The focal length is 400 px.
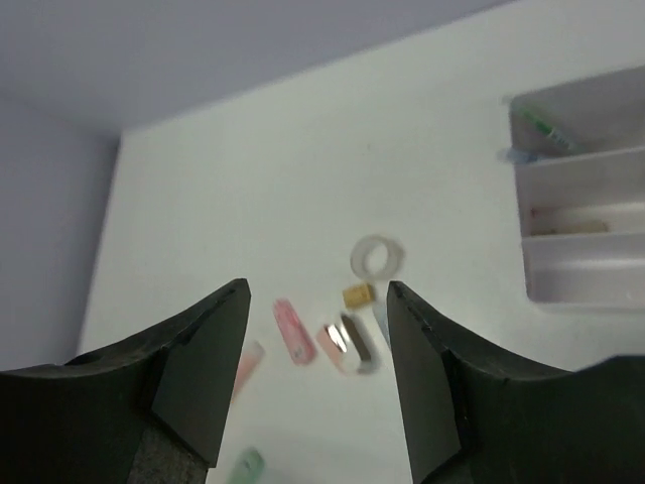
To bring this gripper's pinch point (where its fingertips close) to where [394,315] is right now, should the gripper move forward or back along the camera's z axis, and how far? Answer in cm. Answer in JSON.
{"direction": "back", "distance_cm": 1.8}

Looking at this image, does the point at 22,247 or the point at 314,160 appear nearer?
the point at 314,160

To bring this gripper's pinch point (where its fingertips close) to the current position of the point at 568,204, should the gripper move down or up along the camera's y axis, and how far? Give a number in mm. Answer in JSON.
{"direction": "up", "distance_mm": 51}

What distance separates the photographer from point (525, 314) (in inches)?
14.30

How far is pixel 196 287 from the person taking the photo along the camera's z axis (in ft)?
1.953

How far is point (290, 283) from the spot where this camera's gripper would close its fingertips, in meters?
0.363

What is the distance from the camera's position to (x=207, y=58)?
575mm

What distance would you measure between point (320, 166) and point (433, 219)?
17.5 centimetres

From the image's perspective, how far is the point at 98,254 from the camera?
75.9cm

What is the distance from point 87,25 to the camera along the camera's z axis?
0.524m

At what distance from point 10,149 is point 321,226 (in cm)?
61.3

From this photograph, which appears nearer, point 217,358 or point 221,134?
point 217,358

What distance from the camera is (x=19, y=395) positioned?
0.045 metres

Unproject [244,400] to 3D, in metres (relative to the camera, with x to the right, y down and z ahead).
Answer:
(-0.111, 0.206, 0.501)

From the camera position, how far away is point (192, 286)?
23.54 inches

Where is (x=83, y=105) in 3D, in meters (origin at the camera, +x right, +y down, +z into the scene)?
(-0.459, -0.247, 0.723)

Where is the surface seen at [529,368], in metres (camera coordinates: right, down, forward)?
(0.035, 0.023, 0.069)

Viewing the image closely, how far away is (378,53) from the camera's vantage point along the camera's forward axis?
0.524 m

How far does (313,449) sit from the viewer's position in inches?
17.21

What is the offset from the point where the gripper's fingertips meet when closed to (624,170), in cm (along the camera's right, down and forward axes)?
(21.6, -6.8, 13.1)

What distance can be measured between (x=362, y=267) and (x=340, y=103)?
0.232m

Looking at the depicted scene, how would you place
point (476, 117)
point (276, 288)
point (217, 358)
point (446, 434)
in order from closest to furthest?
point (446, 434) → point (217, 358) → point (476, 117) → point (276, 288)

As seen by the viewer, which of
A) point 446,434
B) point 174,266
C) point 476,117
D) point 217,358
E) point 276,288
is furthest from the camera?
point 174,266

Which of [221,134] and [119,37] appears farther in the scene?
[221,134]

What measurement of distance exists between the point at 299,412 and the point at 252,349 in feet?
0.341

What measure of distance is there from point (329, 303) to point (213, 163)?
324 millimetres

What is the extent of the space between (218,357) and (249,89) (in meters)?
0.605
